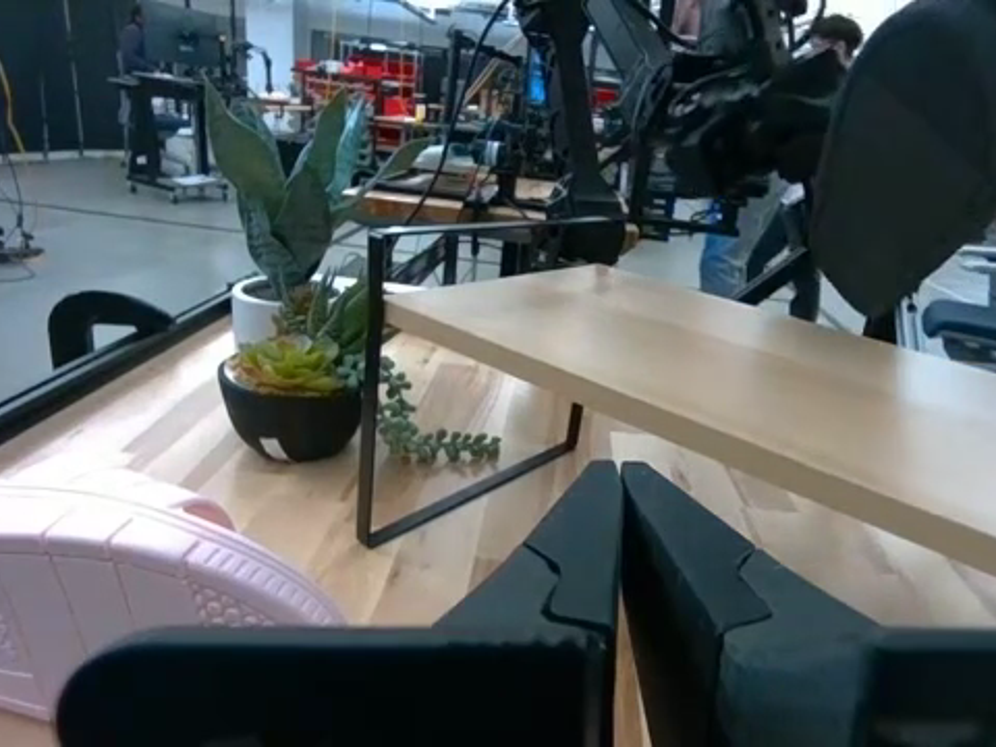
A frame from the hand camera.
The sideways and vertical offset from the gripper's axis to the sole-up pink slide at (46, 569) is 19 cm to the left and 9 cm down.
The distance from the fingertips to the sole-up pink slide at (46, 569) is 23 cm.
